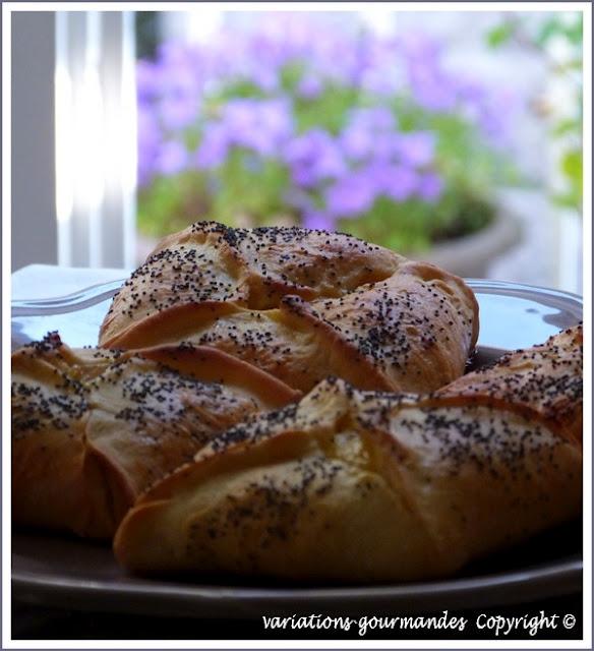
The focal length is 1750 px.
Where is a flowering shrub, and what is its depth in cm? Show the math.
Position in the image: (317, 133)
Edge pixels: (140, 121), (497, 149)
Apparent span = √((497 − 140)² + (149 − 121)²) = 358 px
Physical span ≈ 40.0 cm
Distance from the camera = focal length × physical span ÷ apparent span = 1750 × 40.0 ÷ 358 = 195.5 cm
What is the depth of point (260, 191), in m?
1.904
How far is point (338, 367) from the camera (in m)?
1.099
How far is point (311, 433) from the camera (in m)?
1.014
